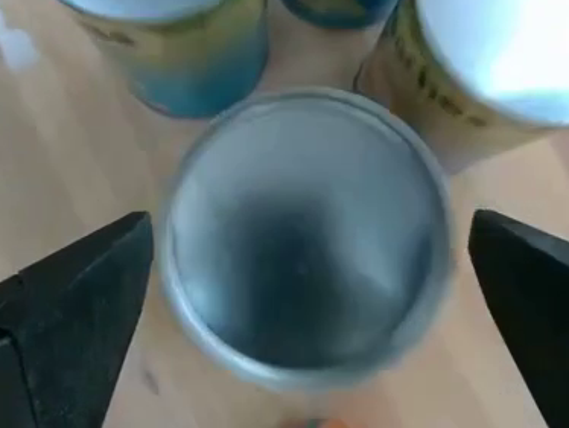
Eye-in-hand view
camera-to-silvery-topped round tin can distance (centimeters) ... 11.4
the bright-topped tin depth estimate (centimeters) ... 12.2
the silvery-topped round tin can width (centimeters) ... 6.6
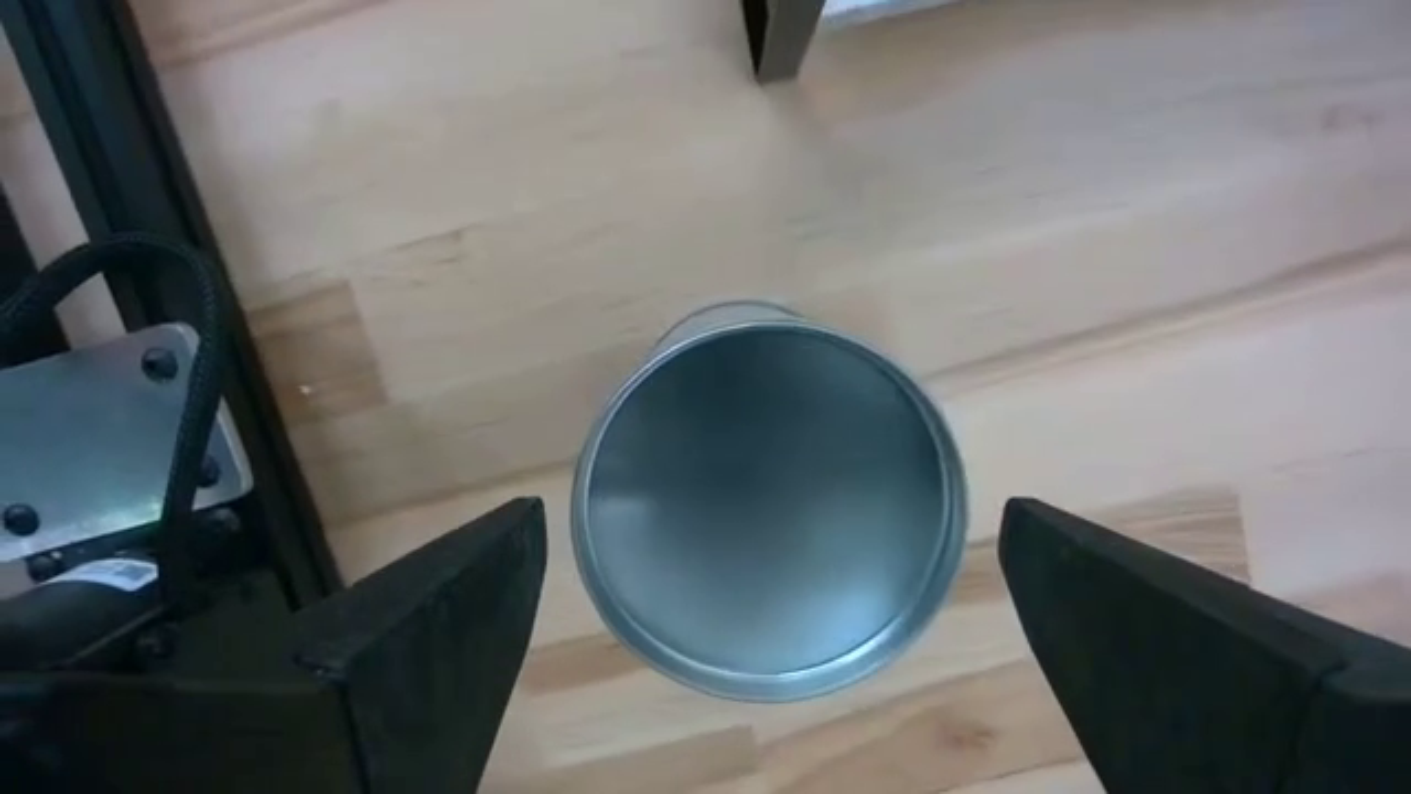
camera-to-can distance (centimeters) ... 12.7
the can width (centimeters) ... 6.7
